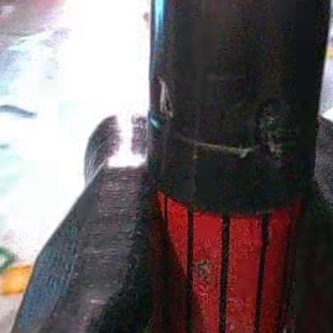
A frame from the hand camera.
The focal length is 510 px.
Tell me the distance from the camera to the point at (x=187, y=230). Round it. 0.07 metres
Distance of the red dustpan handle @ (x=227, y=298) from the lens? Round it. 0.07 metres
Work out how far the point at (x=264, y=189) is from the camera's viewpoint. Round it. 0.06 metres
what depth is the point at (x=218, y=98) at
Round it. 0.06 metres
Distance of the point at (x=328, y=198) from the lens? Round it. 0.07 metres
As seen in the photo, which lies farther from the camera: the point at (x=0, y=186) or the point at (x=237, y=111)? the point at (x=0, y=186)
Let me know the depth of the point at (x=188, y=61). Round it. 0.06 metres
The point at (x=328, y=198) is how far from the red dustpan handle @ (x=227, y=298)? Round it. 0.02 metres
